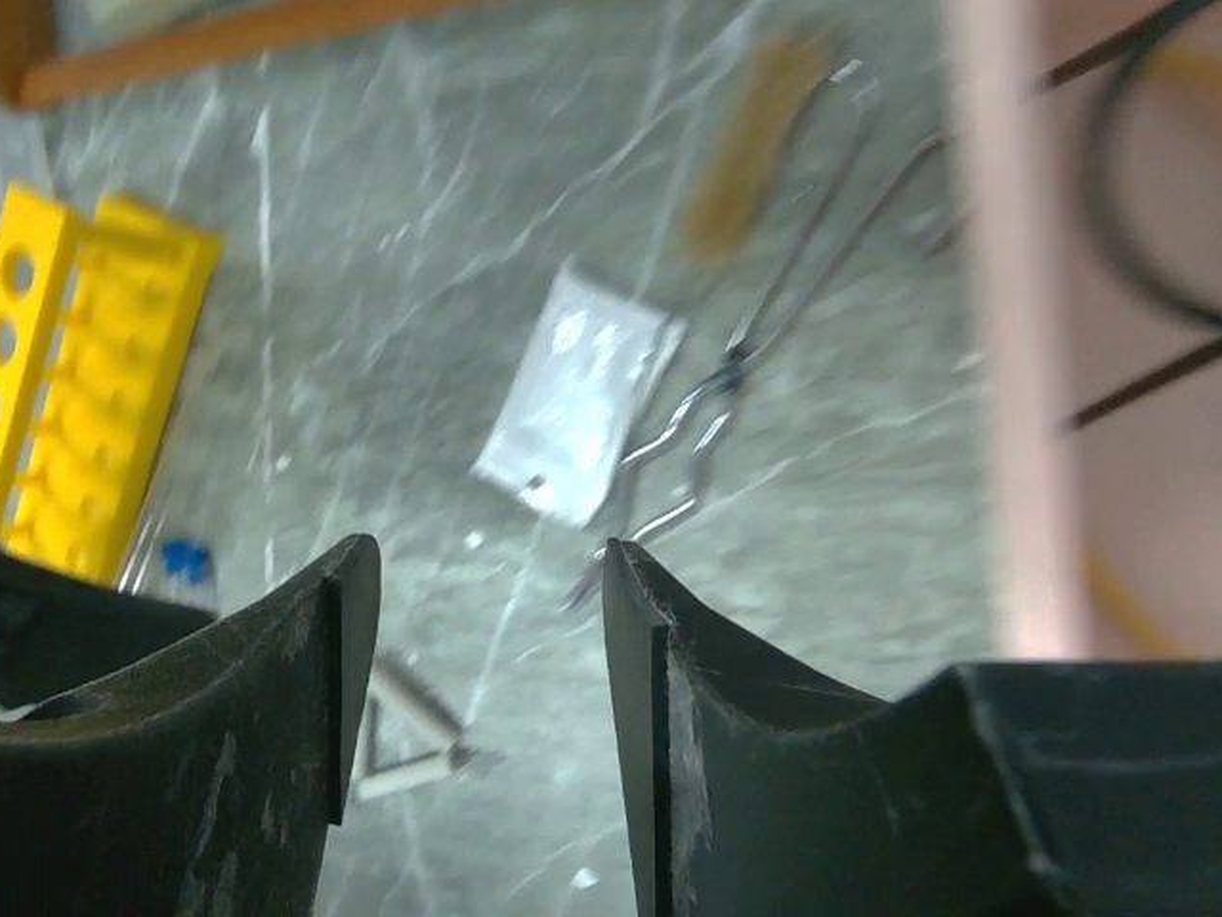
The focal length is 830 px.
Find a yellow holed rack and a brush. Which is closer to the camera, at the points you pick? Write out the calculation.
Yellow holed rack: pixel (65, 371), depth ≈ 45.5 cm
Brush: pixel (791, 58), depth ≈ 31.7 cm
Depths: 31.7 < 45.5
Answer: brush
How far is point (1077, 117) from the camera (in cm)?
28.2
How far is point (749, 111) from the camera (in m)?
0.324
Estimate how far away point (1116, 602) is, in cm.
28.6
